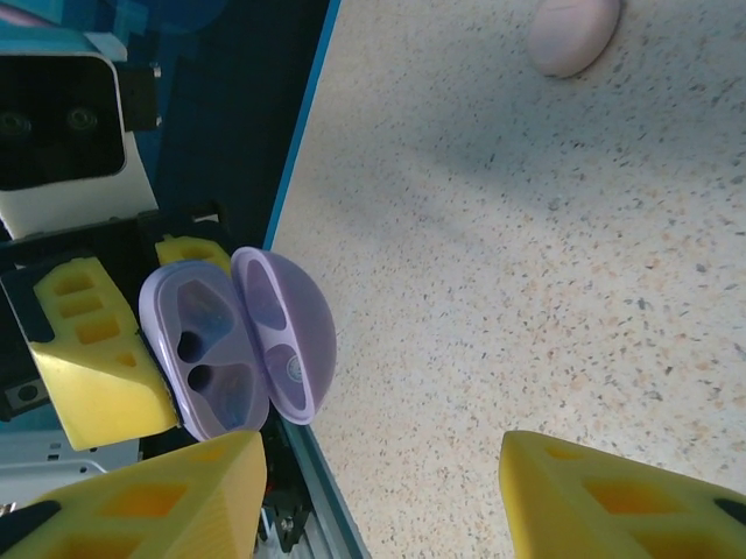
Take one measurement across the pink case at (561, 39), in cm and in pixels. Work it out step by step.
Real span: about 4.5 cm
Edges: (526, 39), (611, 39)
Span in pixels = 611 - 526 = 85 px
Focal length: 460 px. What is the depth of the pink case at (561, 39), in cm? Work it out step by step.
Distance = focal length * real span / span in pixels = 460 * 4.5 / 85 = 24.4 cm
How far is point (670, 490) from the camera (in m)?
0.065
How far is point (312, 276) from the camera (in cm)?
51.7
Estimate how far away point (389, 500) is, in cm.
32.9
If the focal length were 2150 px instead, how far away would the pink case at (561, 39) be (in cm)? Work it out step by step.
Distance = focal length * real span / span in pixels = 2150 * 4.5 / 85 = 113.8 cm
